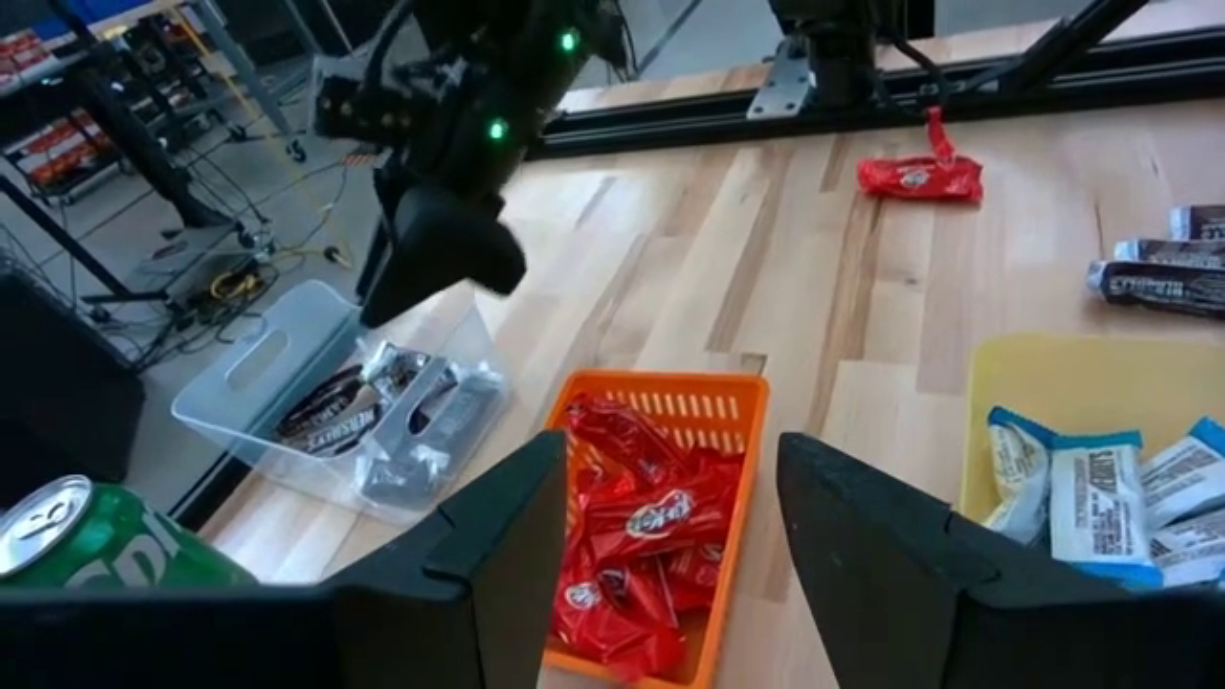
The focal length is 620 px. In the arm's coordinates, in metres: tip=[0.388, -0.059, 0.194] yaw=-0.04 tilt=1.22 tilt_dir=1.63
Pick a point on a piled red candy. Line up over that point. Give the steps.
Piled red candy: pixel (657, 496)
Spot straight below the gripper: below the image
Offset right in the image ≈ -0.031 m
Offset up in the image ≈ 0.105 m
Image right, in the arm's axes = (cos(yaw), sin(yaw)) = (cos(-0.04), sin(-0.04)) = (0.999, -0.040)
Image up, in the arm's axes = (-sin(yaw), cos(yaw)) = (0.040, 0.999)
Move = offset right × image right + offset up × image up = -0.031 × (0.999, -0.040) + 0.105 × (0.040, 0.999) = (-0.027, 0.106) m
Target = tip + move = (0.388, -0.059) + (-0.027, 0.106) = (0.361, 0.047) m
Distance to move = √((-0.027)² + 0.106²) = 0.109 m
Lined up before moving (within 0.02 m)? 0.109 ≥ 0.02, so no
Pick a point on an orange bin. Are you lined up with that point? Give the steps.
Orange bin: pixel (709, 404)
Spot straight below the gripper: below the image
Offset right in the image ≈ -0.001 m
Offset up in the image ≈ 0.159 m
Image right, in the arm's axes = (cos(yaw), sin(yaw)) = (cos(-0.04), sin(-0.04)) = (0.999, -0.040)
Image up, in the arm's axes = (-sin(yaw), cos(yaw)) = (0.040, 0.999)
Move = offset right × image right + offset up × image up = -0.001 × (0.999, -0.040) + 0.159 × (0.040, 0.999) = (0.005, 0.159) m
Target = tip + move = (0.388, -0.059) + (0.005, 0.159) = (0.393, 0.100) m
Distance to move = √(0.005² + 0.159²) = 0.159 m
Lined up (within 0.02 m)? 0.159 ≥ 0.02, so no
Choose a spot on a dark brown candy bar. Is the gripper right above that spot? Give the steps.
Dark brown candy bar: pixel (1155, 286)
Spot straight below the gripper: below the image
Offset right in the image ≈ 0.243 m
Offset up in the image ≈ 0.203 m
Image right, in the arm's axes = (cos(yaw), sin(yaw)) = (cos(-0.04), sin(-0.04)) = (0.999, -0.040)
Image up, in the arm's axes = (-sin(yaw), cos(yaw)) = (0.040, 0.999)
Move = offset right × image right + offset up × image up = 0.243 × (0.999, -0.040) + 0.203 × (0.040, 0.999) = (0.251, 0.193) m
Target = tip + move = (0.388, -0.059) + (0.251, 0.193) = (0.639, 0.134) m
Distance to move = √(0.251² + 0.193²) = 0.317 m
Lined up (within 0.02 m)? 0.317 ≥ 0.02, so no
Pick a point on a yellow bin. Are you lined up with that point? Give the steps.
Yellow bin: pixel (1086, 383)
Spot straight below the gripper: below the image
Offset right in the image ≈ 0.163 m
Offset up in the image ≈ 0.126 m
Image right, in the arm's axes = (cos(yaw), sin(yaw)) = (cos(-0.04), sin(-0.04)) = (0.999, -0.040)
Image up, in the arm's axes = (-sin(yaw), cos(yaw)) = (0.040, 0.999)
Move = offset right × image right + offset up × image up = 0.163 × (0.999, -0.040) + 0.126 × (0.040, 0.999) = (0.168, 0.119) m
Target = tip + move = (0.388, -0.059) + (0.168, 0.119) = (0.556, 0.060) m
Distance to move = √(0.168² + 0.119²) = 0.206 m
Lined up (within 0.02 m)? 0.206 ≥ 0.02, so no
